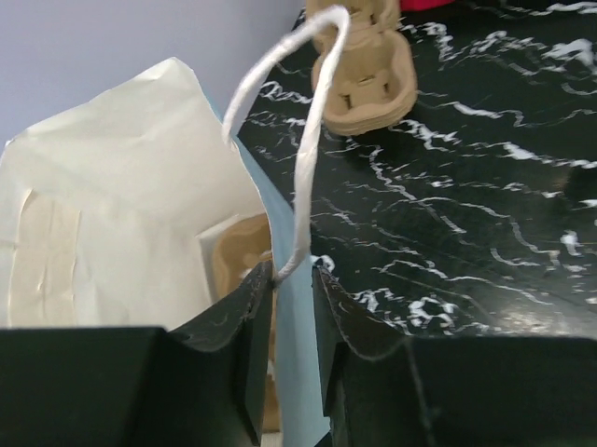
<question>Compare the spot at pixel [207, 334] with the spot at pixel [551, 273]: which one is closer to the camera?
1) the spot at pixel [551, 273]
2) the spot at pixel [207, 334]</question>
<answer>2</answer>
<question>Compare the spot at pixel [218, 399] with the spot at pixel [477, 322]: which one is closer to the camera?
1) the spot at pixel [477, 322]
2) the spot at pixel [218, 399]</question>
<answer>2</answer>
<question>Compare the spot at pixel [309, 96] with the spot at pixel [576, 159]: which one is closer to the camera?
1) the spot at pixel [309, 96]
2) the spot at pixel [576, 159]</question>
<answer>2</answer>
<question>For this image, determine the depth of the spot at pixel [88, 257].
1) 646 millimeters
2) 385 millimeters
3) 230 millimeters</question>
<answer>3</answer>
<question>Say how far the spot at pixel [218, 399] is from the spot at pixel [576, 159].
1) 1715 millimeters
2) 3482 millimeters
3) 845 millimeters
4) 416 millimeters</question>
<answer>4</answer>
<question>Estimate the true distance between the spot at pixel [477, 322] and the spot at pixel [309, 96].
1) 342 millimeters
2) 1096 millimeters
3) 505 millimeters
4) 744 millimeters</question>
<answer>1</answer>
